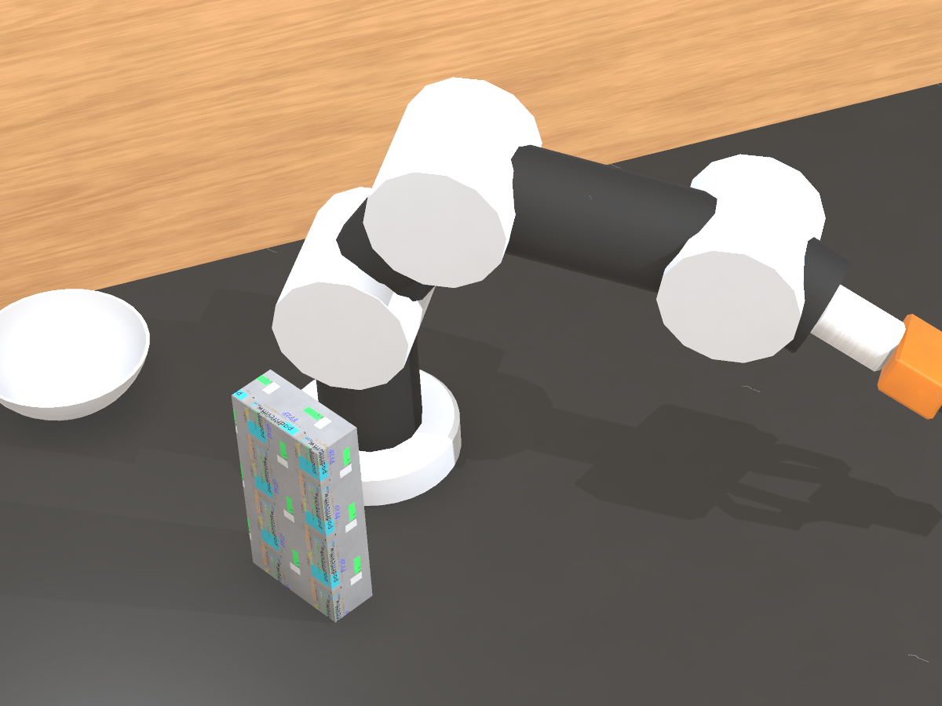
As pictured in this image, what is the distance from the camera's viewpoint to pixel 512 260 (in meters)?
2.613

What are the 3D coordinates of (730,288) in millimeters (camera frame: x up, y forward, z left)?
(47, 2210, -190)

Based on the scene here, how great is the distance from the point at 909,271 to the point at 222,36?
627 millimetres

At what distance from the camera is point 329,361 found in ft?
7.572

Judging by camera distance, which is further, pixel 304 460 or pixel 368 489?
pixel 368 489

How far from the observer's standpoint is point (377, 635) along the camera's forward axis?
90.01 inches

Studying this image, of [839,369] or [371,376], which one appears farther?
[839,369]

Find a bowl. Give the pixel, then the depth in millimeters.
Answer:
[69,353], 2539 millimeters

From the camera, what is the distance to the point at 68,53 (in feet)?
8.470

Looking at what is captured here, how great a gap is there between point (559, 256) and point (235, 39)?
0.525 m

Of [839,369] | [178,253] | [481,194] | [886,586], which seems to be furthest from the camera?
[178,253]

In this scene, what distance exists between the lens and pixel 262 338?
255.1 centimetres

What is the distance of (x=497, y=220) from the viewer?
7.133 feet

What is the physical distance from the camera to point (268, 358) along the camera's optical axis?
2531mm

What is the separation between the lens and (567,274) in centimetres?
259.6

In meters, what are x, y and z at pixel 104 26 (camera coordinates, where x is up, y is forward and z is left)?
(0.279, 2.576, 0.313)

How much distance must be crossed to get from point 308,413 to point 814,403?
18.46 inches

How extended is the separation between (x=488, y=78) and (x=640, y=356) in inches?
14.46
